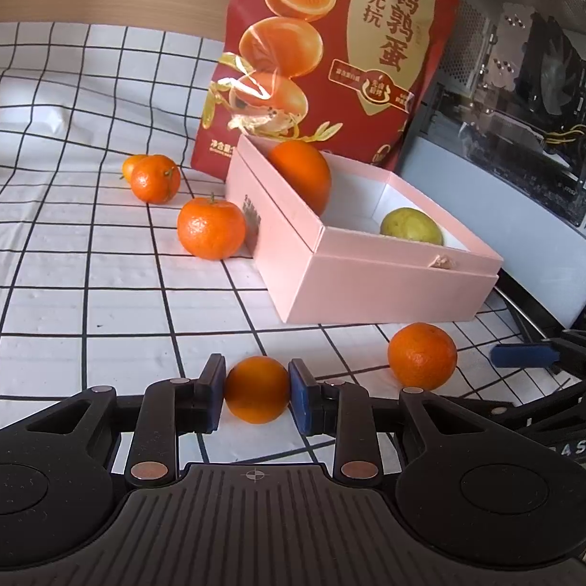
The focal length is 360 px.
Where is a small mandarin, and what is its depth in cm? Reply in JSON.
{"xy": [256, 388], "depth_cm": 13.1}
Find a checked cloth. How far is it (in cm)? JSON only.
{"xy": [15, 262], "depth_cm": 19.4}
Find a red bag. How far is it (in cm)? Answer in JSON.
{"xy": [329, 62], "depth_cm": 32.6}
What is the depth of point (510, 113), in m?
0.32
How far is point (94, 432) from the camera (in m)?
0.07
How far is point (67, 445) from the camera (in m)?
0.06
